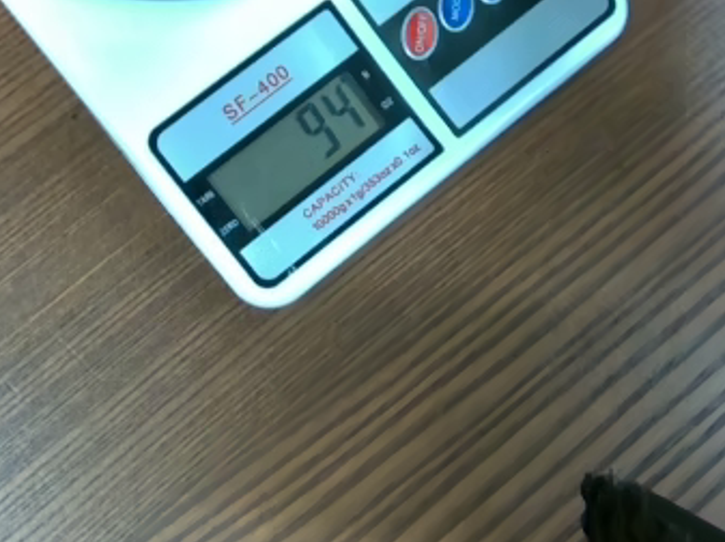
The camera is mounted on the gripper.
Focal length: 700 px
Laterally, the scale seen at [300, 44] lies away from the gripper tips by 0.3 inches to the right.
